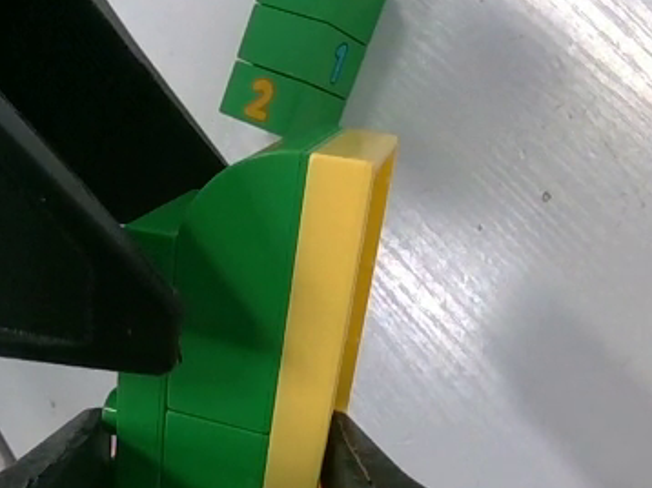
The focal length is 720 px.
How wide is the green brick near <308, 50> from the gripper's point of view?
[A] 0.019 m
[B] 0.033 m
A
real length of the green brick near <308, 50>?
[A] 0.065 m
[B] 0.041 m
B
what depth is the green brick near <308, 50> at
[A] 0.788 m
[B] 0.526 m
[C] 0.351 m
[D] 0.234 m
D
